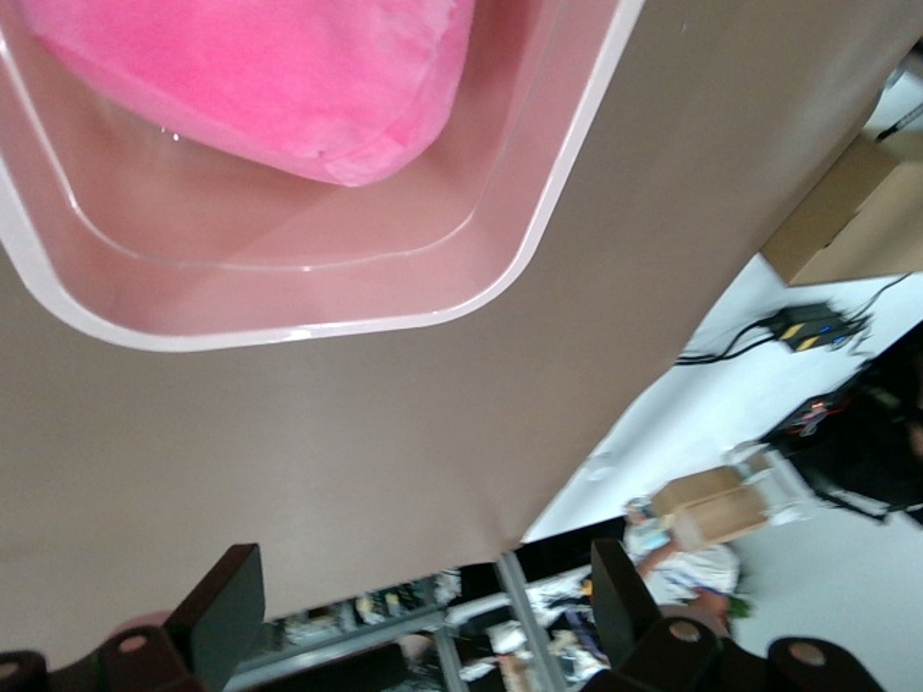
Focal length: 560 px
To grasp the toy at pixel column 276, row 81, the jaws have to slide left.
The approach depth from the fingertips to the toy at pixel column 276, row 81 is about 5.1 in.
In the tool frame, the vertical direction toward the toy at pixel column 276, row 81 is up.
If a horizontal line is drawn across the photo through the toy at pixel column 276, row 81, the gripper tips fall below it.
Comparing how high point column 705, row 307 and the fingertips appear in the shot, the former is higher.
